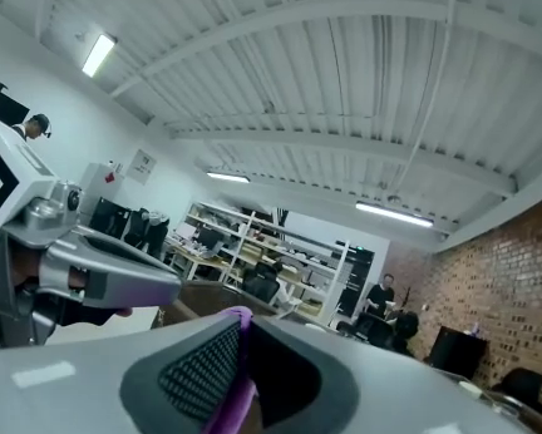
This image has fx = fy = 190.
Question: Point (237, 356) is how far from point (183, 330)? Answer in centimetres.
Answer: The direct distance between point (183, 330) and point (237, 356) works out to 4 centimetres.

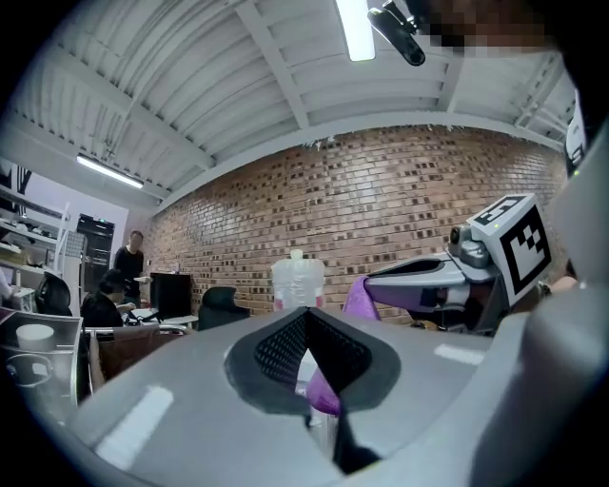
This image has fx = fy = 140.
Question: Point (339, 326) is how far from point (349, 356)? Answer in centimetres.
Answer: The direct distance between point (349, 356) and point (339, 326) works out to 2 centimetres.

